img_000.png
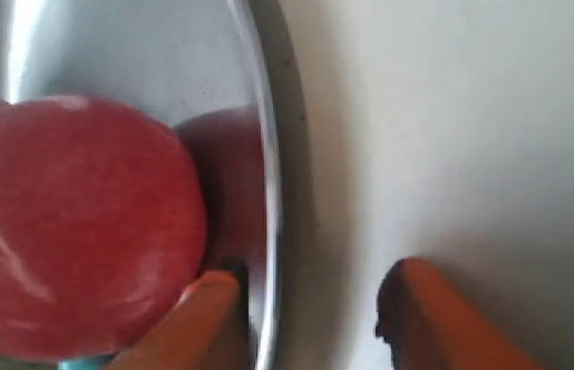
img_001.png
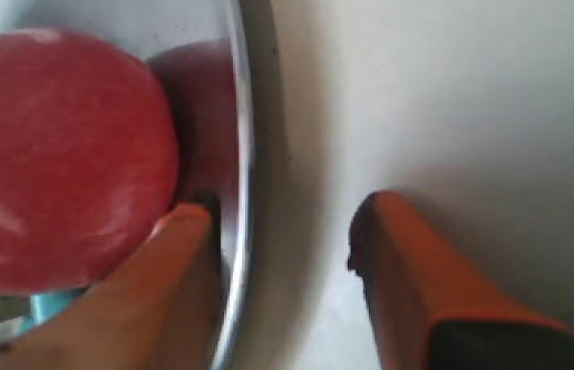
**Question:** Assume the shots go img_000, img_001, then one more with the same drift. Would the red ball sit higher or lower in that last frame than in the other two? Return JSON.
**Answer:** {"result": "higher"}

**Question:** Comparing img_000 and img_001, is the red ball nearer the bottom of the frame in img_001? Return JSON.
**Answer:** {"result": "no"}

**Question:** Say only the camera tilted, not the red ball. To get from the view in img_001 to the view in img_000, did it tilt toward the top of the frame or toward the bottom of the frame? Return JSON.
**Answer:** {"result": "toward the top of the frame"}

